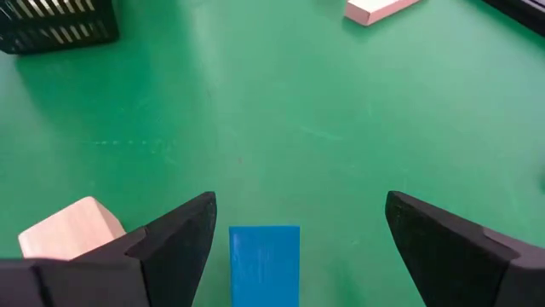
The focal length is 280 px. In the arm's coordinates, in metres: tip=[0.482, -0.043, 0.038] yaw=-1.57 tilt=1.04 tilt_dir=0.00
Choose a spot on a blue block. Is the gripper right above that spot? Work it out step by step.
Blue block: at (264, 246)
Where the gripper would land: (294, 238)
Error right in the image ~ -0.014 m
Error up in the image ~ -0.015 m
Image right, in the arm's axes = (cos(yaw), sin(yaw)) = (cos(-1.57), sin(-1.57)) = (0.001, -1.000)
Image up, in the arm's axes = (-sin(yaw), cos(yaw)) = (1.000, 0.001)
Move = error right * image right + error up * image up = -0.014 * (0.001, -1.000) + (-0.015) * (1.000, 0.001) = (-0.015, 0.014) m
New position = tip + move = (0.482, -0.043) + (-0.015, 0.014) = (0.467, -0.029) m
Length of the move = sqrt((-0.015)**2 + 0.014**2) = 0.021 m
Lined up (within 0.02 m)? 0.021 >= 0.02, so no
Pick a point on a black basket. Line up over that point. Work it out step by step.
Black basket: at (46, 26)
Where the gripper would land: (294, 238)
Error right in the image ~ -0.179 m
Error up in the image ~ 0.145 m
Image right, in the arm's axes = (cos(yaw), sin(yaw)) = (cos(-1.57), sin(-1.57)) = (0.001, -1.000)
Image up, in the arm's axes = (-sin(yaw), cos(yaw)) = (1.000, 0.001)
Move = error right * image right + error up * image up = -0.179 * (0.001, -1.000) + 0.145 * (1.000, 0.001) = (0.145, 0.179) m
New position = tip + move = (0.482, -0.043) + (0.145, 0.179) = (0.627, 0.136) m
Length of the move = sqrt(0.145**2 + 0.179**2) = 0.230 m
Lined up before the move (within 0.02 m)? 0.230 >= 0.02, so no
